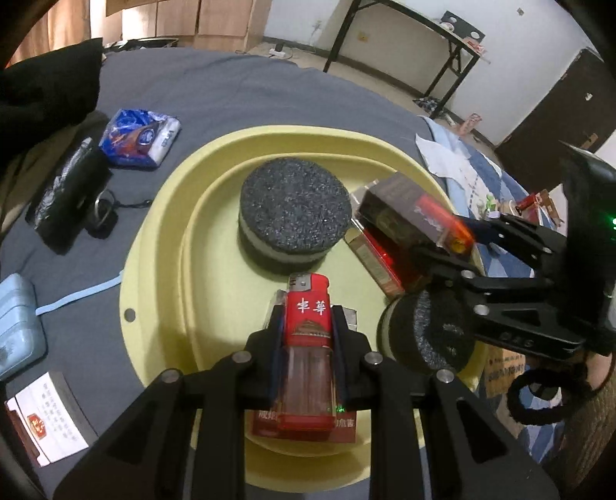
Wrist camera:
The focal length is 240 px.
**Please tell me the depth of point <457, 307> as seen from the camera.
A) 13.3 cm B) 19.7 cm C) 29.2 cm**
A)

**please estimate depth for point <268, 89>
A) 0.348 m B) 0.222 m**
B)

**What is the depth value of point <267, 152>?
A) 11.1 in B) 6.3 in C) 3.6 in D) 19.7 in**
B)

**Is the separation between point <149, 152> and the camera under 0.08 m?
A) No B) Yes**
A)

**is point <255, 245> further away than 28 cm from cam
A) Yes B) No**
B)

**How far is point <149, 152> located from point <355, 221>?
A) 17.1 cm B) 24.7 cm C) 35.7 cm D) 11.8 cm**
A)

